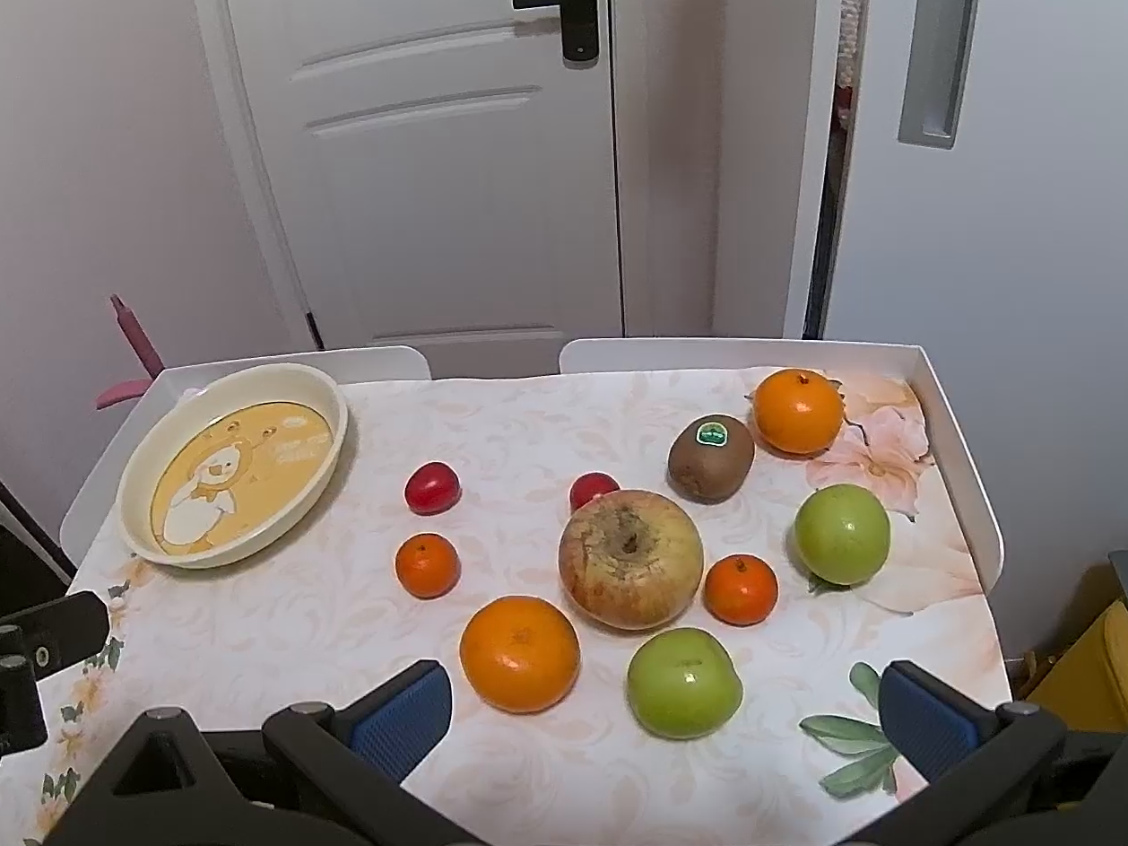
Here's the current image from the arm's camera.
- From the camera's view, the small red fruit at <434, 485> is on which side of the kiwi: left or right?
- Left
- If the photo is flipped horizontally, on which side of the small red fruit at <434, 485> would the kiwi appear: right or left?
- Left
